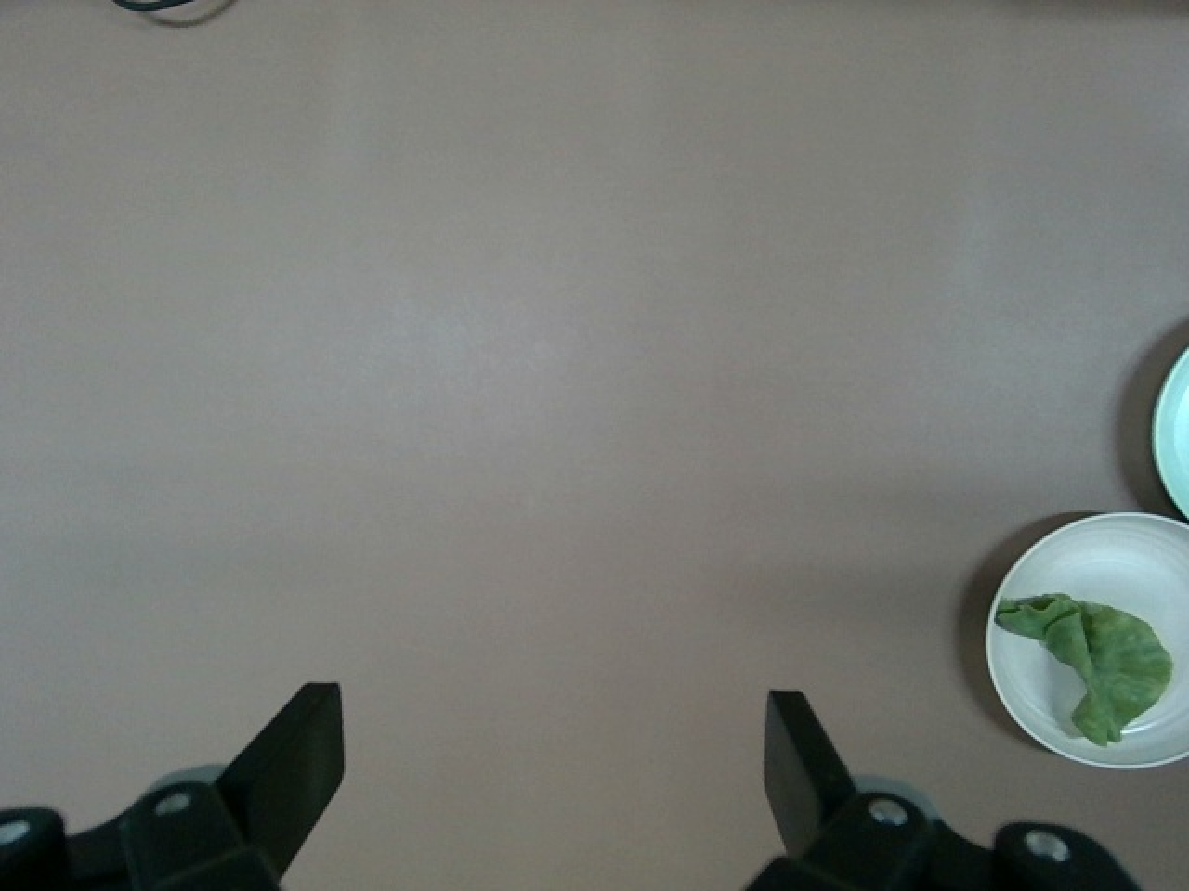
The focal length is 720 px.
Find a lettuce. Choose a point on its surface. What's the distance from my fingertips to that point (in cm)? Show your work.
Where the fingertips would meet: at (555, 725), depth ≈ 16.4 cm
Lettuce: at (1111, 648), depth ≈ 54.5 cm
Ahead = object depth − fingertip depth = 54.5 − 16.4 = 38.1 cm
Right of the fingertips ≈ 40.1 cm
Down from the fingertips ≈ 8.7 cm
Straight-line distance = √(ahead² + right² + down²) = √(38.1² + 40.1² + 8.7²) = 56.0 cm
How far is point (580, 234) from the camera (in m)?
0.590
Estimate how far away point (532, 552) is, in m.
0.610
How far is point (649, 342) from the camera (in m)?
0.590
